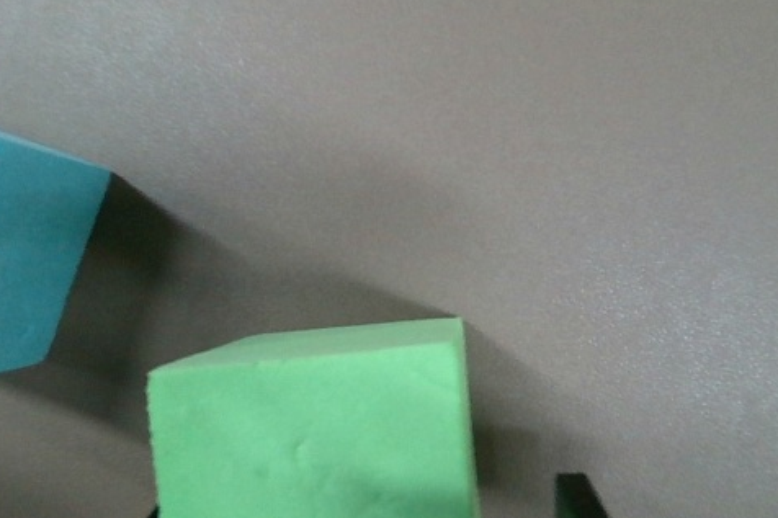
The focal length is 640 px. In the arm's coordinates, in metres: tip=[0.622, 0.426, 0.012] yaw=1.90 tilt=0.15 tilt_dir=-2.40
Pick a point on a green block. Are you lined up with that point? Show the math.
Green block: pixel (317, 491)
Spot straight below the gripper: (385, 487)
Offset right in the image ~ -0.006 m
Offset up in the image ~ 0.017 m
Image right, in the arm's axes = (cos(yaw), sin(yaw)) = (cos(1.90), sin(1.90)) = (-0.323, 0.946)
Image up, in the arm's axes = (-sin(yaw), cos(yaw)) = (-0.946, -0.323)
Move = offset right * image right + offset up * image up = -0.006 * (-0.323, 0.946) + 0.017 * (-0.946, -0.323) = (-0.014, -0.011) m
New position = tip + move = (0.622, 0.426) + (-0.014, -0.011) = (0.608, 0.415) m
Distance to move = sqrt((-0.014)**2 + (-0.011)**2) = 0.018 m
Lined up (within 0.02 m)? 0.018 < 0.02, so yes
